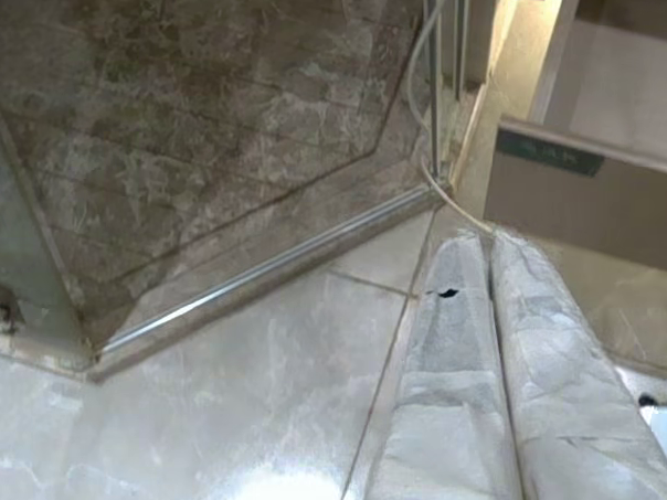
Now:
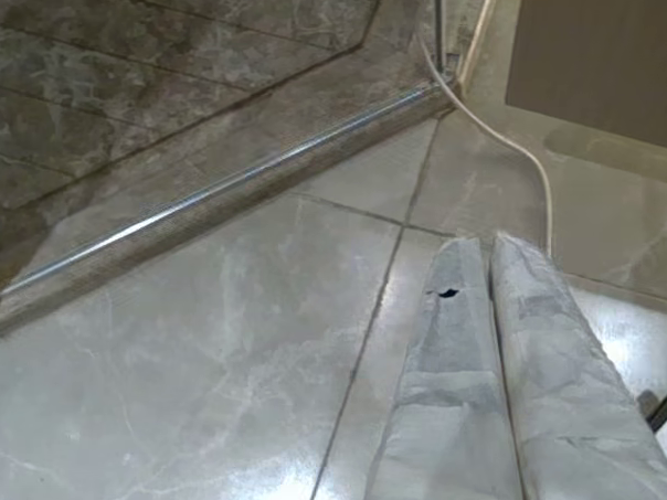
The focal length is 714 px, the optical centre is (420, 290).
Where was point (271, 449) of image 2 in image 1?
[308, 470]
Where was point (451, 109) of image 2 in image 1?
[443, 203]
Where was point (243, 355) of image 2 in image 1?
[285, 397]
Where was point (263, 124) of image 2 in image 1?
[298, 215]
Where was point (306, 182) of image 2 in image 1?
[332, 261]
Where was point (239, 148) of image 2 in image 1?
[280, 235]
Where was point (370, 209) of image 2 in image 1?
[382, 282]
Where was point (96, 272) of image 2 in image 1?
[172, 333]
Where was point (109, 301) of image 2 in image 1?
[181, 355]
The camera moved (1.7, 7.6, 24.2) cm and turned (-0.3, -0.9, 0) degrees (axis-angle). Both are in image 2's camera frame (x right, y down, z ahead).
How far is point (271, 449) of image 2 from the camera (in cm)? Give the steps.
Same point in image 1: (308, 470)
Lens distortion: small
Corrected for the turn = (308, 470) rotated by (0.3, 0.9, 0) degrees = (320, 466)
Shift in x = 320 - 271 = 49 px
Pixels from centre = 320 - 420 = -100 px
Depth = (focal length × move right - pixels from centre × move ahead) / shift = (714 × 1.7 - (-100) × 24.2) / 49 = (1213.8 - (-2420)) / 49 = 3633.8 / 49 = 74.2 cm
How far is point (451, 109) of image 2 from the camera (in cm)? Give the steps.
Same point in image 1: (443, 203)
Lens distortion: small
Corrected for the turn = (443, 203) rotated by (0.3, 0.9, 0) degrees = (454, 199)
Shift in y = 199 - 109 = 90 px
Pixels from centre = 199 - 290 = -91 px
Depth = (focal length × move down - pixels from centre × move ahead) / shift = (714 × 7.6 - (-91) × 24.2) / 90 = (5426.4 - (-2202.2)) / 90 = 7628.6 / 90 = 84.8 cm
